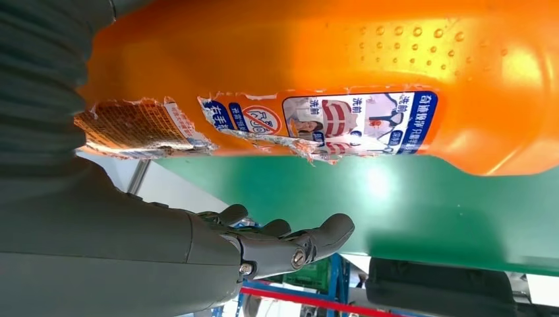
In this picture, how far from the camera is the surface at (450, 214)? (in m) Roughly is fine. 0.33m
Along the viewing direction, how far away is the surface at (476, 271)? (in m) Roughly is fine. 0.52m
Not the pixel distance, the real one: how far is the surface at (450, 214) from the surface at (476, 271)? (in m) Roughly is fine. 0.29m
